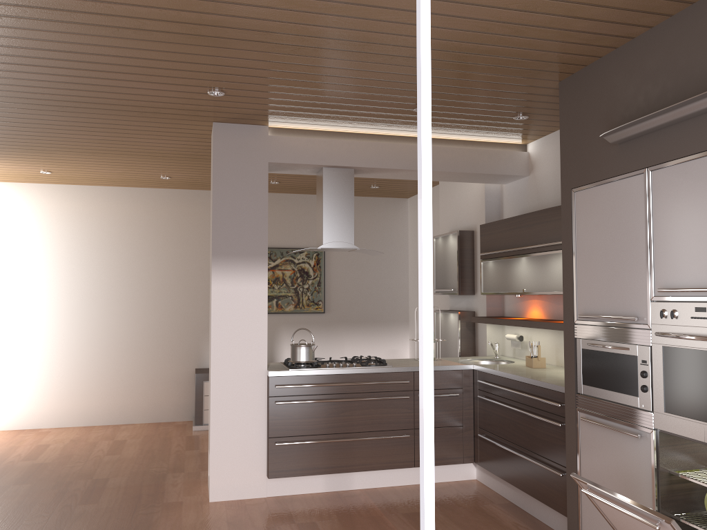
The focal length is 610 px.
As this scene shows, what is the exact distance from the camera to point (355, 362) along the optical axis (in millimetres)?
4579

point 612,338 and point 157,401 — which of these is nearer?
point 612,338

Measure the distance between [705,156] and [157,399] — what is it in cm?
613

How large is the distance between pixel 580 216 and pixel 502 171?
166 cm

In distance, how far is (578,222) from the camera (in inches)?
135

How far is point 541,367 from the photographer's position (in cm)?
453

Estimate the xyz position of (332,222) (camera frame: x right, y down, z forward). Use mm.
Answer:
(-161, -325, 4693)

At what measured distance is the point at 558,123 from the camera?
449 cm

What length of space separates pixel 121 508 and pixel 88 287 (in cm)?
338

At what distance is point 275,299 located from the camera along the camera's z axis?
740cm

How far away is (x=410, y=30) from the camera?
290 cm

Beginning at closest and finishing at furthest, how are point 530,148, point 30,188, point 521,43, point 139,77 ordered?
point 521,43, point 139,77, point 530,148, point 30,188

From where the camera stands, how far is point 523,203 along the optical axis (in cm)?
514

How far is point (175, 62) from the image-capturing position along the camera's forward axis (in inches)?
130

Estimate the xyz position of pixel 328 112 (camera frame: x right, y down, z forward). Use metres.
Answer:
(-0.17, -1.05, 4.21)

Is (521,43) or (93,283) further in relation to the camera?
(93,283)

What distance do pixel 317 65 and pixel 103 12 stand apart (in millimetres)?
1112

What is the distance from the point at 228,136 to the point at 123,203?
312cm

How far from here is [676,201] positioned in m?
2.73

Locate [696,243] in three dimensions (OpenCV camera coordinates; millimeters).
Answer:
(1471, -90, 2622)

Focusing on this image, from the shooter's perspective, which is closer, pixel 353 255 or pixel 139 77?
pixel 139 77

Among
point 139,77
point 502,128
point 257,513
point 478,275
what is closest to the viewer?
point 139,77

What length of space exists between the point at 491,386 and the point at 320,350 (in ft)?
11.1
